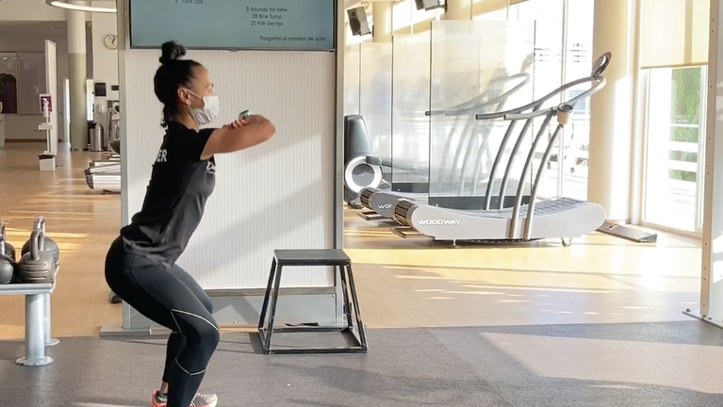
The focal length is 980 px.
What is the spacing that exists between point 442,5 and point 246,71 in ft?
31.3

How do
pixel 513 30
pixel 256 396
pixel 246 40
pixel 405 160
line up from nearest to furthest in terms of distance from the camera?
pixel 256 396
pixel 246 40
pixel 513 30
pixel 405 160

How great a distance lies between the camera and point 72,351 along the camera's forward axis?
481 centimetres

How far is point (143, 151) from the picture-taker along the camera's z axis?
5215mm

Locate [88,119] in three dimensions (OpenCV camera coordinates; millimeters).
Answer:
(-6300, -1948, 22353)

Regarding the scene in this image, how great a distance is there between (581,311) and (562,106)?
2573 millimetres

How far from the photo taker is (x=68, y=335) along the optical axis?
5.15m

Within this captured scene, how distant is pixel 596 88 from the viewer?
802 cm

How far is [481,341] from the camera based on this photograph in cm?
513

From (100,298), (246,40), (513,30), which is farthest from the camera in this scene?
(513,30)

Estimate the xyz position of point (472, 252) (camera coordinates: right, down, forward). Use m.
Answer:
(0.93, 0.41, 8.26)

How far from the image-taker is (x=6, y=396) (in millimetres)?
4066

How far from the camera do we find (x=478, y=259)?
7.86 metres

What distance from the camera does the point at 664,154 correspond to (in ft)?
32.4

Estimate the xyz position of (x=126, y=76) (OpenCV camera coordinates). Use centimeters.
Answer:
(-124, -67, 514)

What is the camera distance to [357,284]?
675 cm

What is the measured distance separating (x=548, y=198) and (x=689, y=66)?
1.85 meters

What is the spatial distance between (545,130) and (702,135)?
1.55m

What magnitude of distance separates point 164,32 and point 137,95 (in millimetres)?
376

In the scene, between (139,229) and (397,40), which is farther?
(397,40)

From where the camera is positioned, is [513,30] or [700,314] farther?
[513,30]

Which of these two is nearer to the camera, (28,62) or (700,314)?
(700,314)

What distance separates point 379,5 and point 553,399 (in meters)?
16.2
